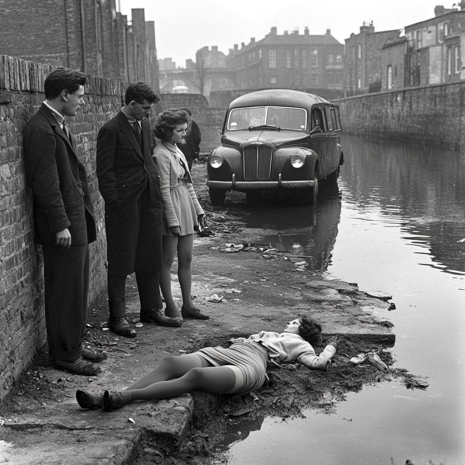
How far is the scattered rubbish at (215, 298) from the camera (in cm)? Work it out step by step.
Endpoints: (205, 297), (222, 300)
Physical size ≈ 16.3 cm
Size in pixels = √((222 − 205)² + (300 − 297)²) = 17 px
Focal length ≈ 630 px
Depth = focal length × physical size ÷ size in pixels = 630 × 16.3 ÷ 17 = 604.1 cm
